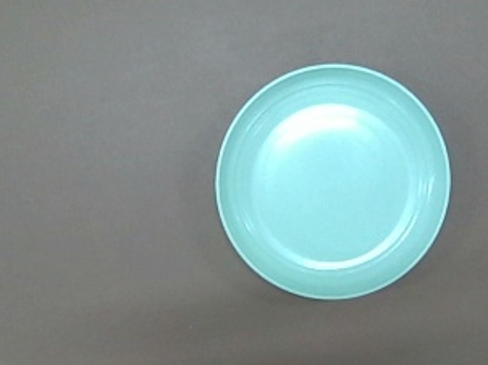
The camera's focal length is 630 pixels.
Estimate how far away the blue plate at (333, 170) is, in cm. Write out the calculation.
Real span ≈ 19.5 cm
Edges: (217, 181), (450, 181)
Span in pixels = 450 - 217 = 233 px
Distance = focal length * real span / span in pixels = 630 * 19.5 / 233 = 52.7 cm
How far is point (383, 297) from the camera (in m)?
0.565
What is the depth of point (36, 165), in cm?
55.5
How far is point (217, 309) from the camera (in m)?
0.571
